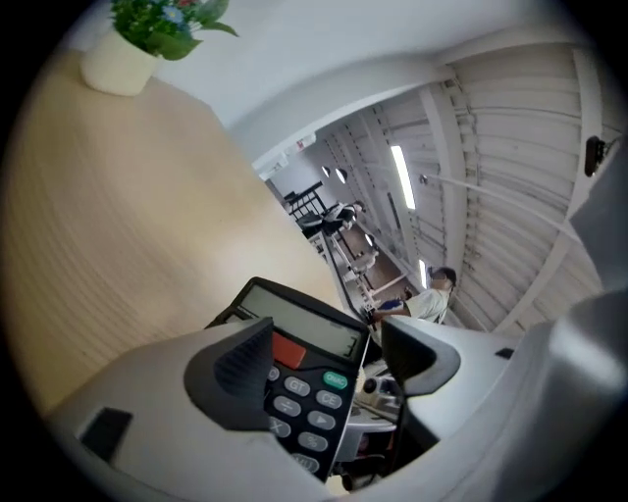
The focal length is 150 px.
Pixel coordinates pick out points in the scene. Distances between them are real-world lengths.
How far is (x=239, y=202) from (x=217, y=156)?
14.9cm

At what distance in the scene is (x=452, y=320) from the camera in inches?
111.21

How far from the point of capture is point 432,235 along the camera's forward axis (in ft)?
10.411

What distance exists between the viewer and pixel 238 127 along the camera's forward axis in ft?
2.422

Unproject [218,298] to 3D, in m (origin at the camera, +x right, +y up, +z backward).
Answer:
(-0.122, -0.061, -0.142)

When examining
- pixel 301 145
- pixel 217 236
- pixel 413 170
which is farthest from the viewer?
pixel 413 170

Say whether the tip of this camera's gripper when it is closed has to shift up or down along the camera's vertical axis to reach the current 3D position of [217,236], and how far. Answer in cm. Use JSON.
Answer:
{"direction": "up", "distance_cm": 6.7}

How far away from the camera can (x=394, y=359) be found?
0.082 meters

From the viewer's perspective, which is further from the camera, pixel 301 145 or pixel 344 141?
pixel 344 141

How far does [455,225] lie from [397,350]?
117.16 inches

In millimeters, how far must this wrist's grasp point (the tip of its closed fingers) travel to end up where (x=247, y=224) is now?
271

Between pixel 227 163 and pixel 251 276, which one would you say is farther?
pixel 227 163

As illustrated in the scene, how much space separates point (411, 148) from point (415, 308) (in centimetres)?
283.1

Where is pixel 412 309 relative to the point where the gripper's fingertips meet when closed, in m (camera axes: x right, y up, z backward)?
(0.606, -0.390, -0.778)

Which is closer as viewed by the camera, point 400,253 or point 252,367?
point 252,367

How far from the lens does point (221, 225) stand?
21.0cm

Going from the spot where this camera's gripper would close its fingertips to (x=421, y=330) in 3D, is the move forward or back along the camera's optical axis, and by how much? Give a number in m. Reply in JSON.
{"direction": "back", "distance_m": 0.039}

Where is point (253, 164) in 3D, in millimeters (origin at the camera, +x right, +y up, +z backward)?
(-542, 628, -973)

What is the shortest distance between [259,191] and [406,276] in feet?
14.977

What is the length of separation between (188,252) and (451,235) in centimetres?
323.2

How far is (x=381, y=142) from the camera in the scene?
276.5 centimetres

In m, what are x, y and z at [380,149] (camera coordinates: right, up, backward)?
(1.258, 2.191, -2.855)

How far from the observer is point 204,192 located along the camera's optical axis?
7.94 inches

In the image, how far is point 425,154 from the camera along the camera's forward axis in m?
2.014

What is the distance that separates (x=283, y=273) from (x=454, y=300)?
4.516 meters

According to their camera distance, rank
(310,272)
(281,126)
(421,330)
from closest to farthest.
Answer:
(421,330) → (310,272) → (281,126)

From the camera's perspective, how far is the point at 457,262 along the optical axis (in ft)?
8.165
